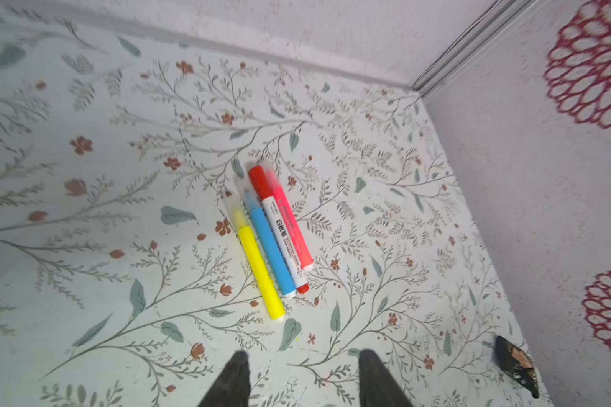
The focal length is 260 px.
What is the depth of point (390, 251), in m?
0.379
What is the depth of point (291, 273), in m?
0.282
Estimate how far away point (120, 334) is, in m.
0.206
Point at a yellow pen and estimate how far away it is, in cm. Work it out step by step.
Location: (276, 310)
Edges: (229, 196), (280, 320)
Apparent size = sqrt((280 - 229)^2 + (320 - 196)^2) = 134 px
Physical size ≈ 13.6 cm
Depth = focal length * physical size / apparent size = 260 * 13.6 / 134 = 26.4 cm
